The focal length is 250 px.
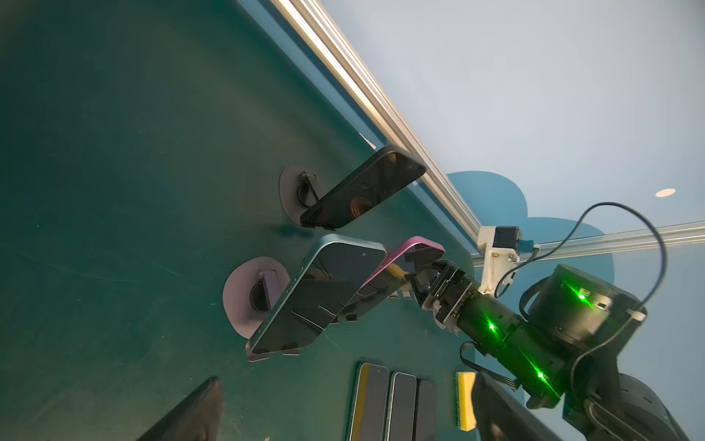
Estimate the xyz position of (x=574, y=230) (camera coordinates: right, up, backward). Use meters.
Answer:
(0.549, 0.033, -0.595)

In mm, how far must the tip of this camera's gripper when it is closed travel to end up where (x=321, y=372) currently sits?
255

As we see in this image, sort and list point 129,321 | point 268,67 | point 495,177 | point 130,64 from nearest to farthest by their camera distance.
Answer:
point 129,321 < point 130,64 < point 268,67 < point 495,177

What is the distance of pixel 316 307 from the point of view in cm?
21.6

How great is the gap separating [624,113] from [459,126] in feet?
0.73

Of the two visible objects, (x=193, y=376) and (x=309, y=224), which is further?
(x=309, y=224)

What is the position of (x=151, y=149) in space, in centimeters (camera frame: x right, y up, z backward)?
(-17.9, 8.1, -22.5)

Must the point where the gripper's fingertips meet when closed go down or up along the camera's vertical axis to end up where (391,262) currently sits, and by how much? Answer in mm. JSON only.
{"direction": "up", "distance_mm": 35}

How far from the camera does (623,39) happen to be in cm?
29.2

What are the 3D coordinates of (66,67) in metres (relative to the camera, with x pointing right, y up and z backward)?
(-0.220, 0.131, -0.195)

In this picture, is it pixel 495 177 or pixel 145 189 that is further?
pixel 495 177

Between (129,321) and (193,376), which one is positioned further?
(193,376)

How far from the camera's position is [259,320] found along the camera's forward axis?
0.27 m

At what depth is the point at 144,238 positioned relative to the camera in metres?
0.21

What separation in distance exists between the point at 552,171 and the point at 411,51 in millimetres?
356

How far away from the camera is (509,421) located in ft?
0.23

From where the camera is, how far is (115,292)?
0.642 ft

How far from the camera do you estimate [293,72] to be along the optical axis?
363 mm

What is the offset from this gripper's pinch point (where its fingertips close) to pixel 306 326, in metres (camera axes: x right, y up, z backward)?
(-0.038, -0.022, -0.138)

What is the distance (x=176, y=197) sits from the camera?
0.769 feet

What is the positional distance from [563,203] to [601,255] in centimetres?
22.3

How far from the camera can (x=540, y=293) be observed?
25.3 cm

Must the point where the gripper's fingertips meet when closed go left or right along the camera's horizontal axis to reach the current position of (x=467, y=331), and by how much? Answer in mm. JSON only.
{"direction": "right", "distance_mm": 146}

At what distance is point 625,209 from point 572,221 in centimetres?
9.3

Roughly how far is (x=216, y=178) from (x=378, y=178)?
6.74 inches

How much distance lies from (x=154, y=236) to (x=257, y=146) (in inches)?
5.79

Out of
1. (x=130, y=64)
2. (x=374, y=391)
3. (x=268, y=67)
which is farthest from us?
(x=374, y=391)
